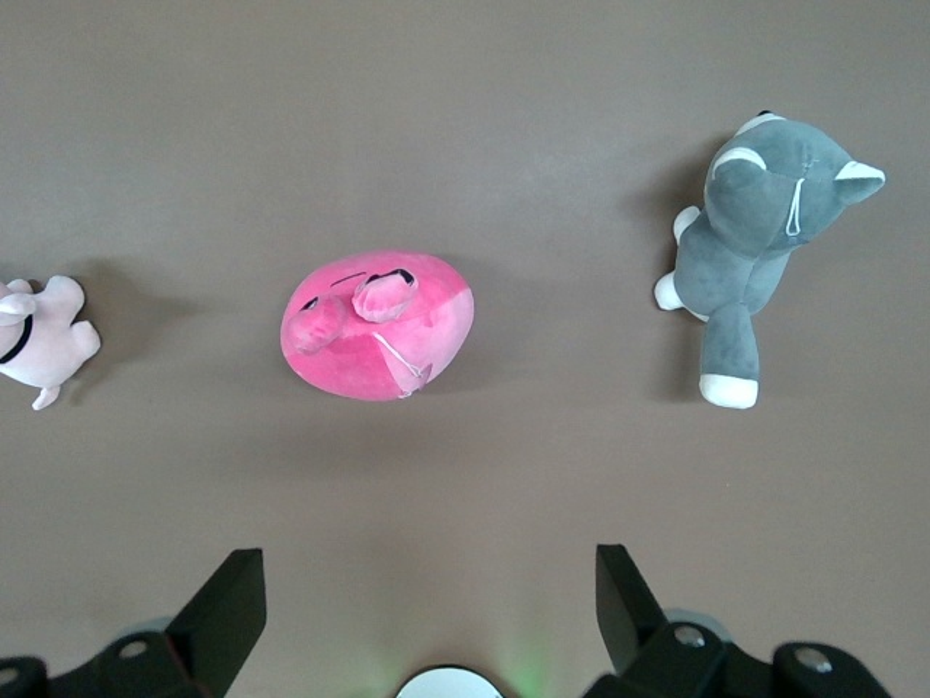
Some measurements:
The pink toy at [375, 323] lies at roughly 47.9 centimetres from the camera.
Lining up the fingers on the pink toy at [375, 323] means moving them 6.5 centimetres left and 4.6 centimetres up.
